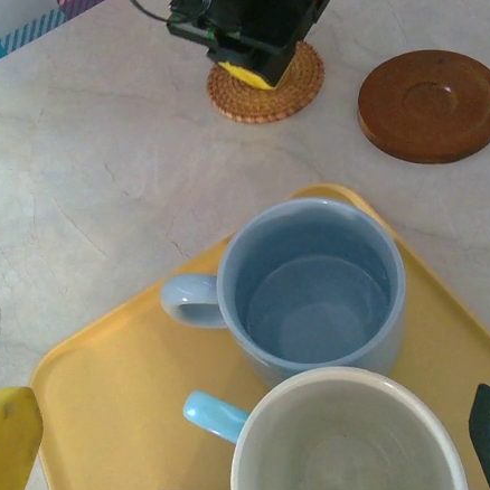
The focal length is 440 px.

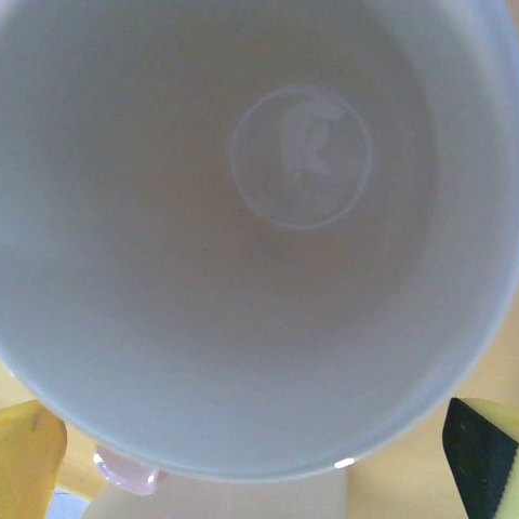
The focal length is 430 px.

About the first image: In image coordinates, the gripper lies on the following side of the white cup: left.
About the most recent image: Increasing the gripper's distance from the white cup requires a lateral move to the right.
